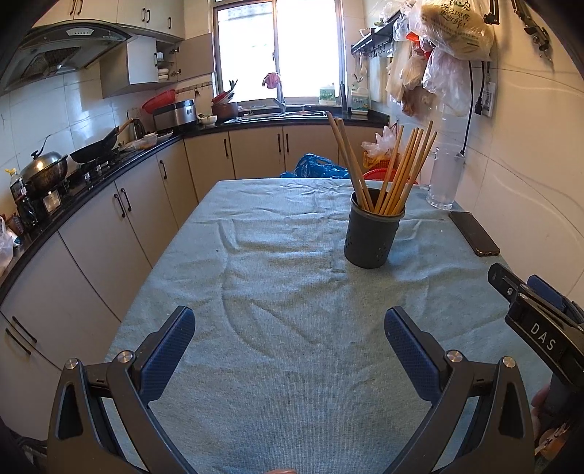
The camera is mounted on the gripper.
(1) How much distance separates the camera from the teal cloth-covered table near (x=285, y=292)?
Solution: approx. 30.7 centimeters
(2) How much distance separates the camera from the surface at (x=224, y=321)?
Solution: approx. 26.8 centimeters
(3) How much distance separates the camera from the dark grey perforated utensil holder near (x=372, y=233)?
Solution: approx. 29.5 centimeters
(4) How much distance separates the camera from the surface at (x=454, y=241)?
Solution: approx. 37.9 centimeters
(5) How much distance separates the camera from the surface at (x=343, y=380)?
Solution: approx. 20.4 centimeters
